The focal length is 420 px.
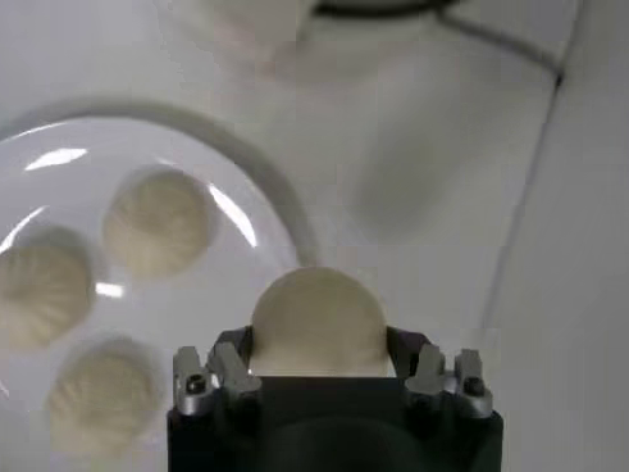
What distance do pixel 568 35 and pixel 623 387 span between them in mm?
389

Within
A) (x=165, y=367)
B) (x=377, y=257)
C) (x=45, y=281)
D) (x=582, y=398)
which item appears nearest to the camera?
(x=582, y=398)

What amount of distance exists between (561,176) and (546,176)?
0.016 metres

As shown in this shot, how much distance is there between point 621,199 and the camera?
1.149 ft

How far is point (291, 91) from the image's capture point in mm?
406

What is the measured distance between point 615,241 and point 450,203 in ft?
0.508

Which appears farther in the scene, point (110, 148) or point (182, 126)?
point (182, 126)

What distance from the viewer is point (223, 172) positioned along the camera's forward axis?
372mm

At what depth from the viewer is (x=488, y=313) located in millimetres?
464

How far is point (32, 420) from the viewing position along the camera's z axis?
354mm

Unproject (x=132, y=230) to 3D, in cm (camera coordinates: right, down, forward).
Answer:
(-16.3, -0.5, 37.1)

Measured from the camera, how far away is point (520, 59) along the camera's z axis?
0.468 meters

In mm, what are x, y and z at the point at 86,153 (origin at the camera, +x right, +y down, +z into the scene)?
(-192, -70, 346)

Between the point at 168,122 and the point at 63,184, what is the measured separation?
0.344ft

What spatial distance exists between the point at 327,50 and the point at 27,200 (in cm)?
30.5

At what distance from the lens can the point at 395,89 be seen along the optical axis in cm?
43.3

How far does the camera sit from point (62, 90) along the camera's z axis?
356 mm

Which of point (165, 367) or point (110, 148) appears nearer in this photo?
point (110, 148)

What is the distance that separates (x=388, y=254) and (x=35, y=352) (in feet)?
1.126

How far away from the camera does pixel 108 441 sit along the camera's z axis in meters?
0.362

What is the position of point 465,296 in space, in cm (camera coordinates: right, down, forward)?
(16.6, 6.7, 46.6)

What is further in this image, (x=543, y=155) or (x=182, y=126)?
(x=543, y=155)

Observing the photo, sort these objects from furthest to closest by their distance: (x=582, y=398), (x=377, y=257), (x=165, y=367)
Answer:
(x=377, y=257) → (x=165, y=367) → (x=582, y=398)
